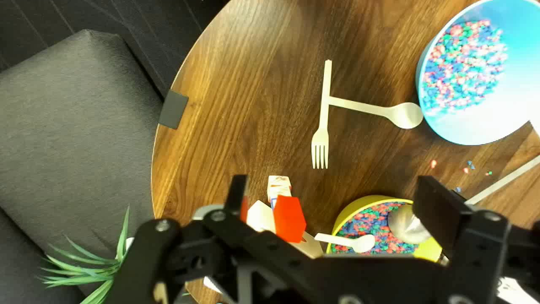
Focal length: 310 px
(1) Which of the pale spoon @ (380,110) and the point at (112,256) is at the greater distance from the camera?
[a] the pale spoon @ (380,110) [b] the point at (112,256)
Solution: [b] the point at (112,256)
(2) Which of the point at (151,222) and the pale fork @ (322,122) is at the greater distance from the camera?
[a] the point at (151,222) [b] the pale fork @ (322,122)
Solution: [b] the pale fork @ (322,122)
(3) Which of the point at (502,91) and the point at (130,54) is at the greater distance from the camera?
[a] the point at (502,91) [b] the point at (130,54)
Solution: [b] the point at (130,54)
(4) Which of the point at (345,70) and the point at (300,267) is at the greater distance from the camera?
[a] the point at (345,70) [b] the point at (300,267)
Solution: [a] the point at (345,70)
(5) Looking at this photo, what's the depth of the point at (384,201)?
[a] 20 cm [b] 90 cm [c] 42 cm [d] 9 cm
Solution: [c] 42 cm
